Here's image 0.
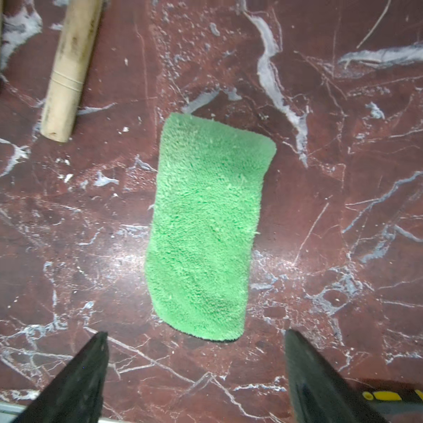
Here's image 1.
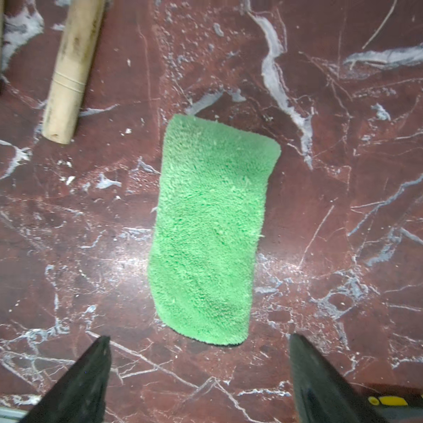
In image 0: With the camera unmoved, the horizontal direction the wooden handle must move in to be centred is right.
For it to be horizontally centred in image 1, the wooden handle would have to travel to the right.
